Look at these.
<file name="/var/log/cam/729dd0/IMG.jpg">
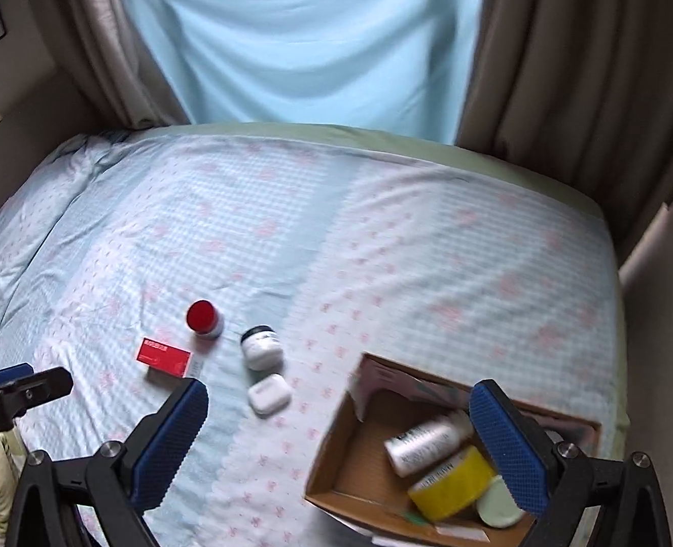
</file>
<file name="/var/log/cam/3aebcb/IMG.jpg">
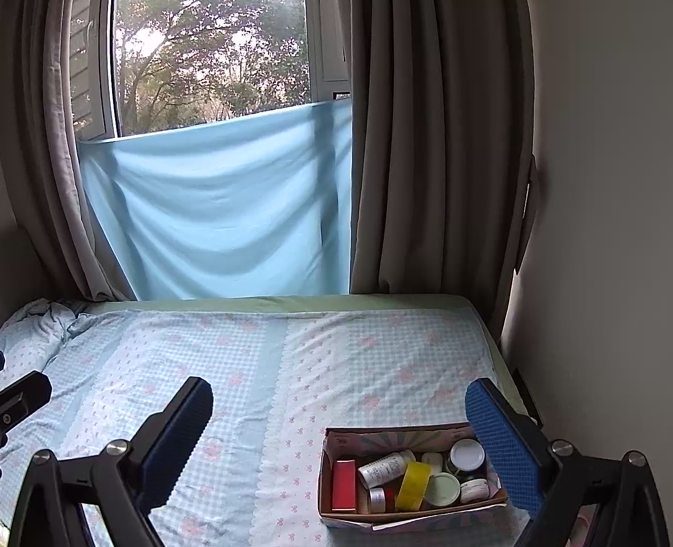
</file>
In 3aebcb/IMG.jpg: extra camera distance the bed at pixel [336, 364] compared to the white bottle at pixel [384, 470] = 0.288 m
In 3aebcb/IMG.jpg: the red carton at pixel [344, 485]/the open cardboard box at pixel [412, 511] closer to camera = the open cardboard box
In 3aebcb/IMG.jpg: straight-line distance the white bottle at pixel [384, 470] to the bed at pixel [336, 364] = 0.322 m
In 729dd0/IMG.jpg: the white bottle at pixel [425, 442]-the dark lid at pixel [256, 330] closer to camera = the white bottle
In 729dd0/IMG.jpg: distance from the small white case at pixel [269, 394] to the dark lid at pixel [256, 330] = 0.086 m
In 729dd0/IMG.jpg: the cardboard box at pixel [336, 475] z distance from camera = 0.313 m
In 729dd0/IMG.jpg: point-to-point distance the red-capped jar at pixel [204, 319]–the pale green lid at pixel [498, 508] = 0.463 m
